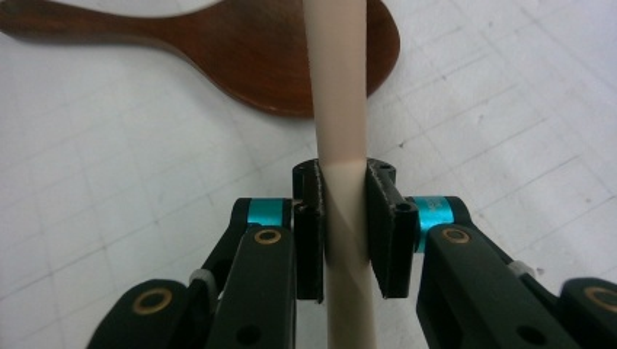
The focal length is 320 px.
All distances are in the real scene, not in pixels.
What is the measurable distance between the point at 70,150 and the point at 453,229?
16.8 centimetres

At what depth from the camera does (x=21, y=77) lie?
167mm

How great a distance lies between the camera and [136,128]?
151mm

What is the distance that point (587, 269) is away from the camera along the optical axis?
11.4cm

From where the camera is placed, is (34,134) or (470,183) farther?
(34,134)

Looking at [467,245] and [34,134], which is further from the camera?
[34,134]

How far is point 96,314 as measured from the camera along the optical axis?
0.12 m

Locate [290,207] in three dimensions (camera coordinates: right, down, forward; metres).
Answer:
(-0.004, 0.008, 0.076)

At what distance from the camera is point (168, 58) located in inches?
6.42

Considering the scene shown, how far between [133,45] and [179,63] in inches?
1.21

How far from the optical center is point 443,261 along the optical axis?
6.0 centimetres

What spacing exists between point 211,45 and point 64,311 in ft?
0.42

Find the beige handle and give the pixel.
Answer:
(338, 109)

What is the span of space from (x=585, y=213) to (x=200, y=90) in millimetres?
173

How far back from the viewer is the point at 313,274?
0.246ft

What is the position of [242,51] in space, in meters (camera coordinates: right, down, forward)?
(-0.032, -0.058, 0.149)

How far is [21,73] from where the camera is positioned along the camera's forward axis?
0.17 metres

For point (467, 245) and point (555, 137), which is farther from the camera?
point (555, 137)
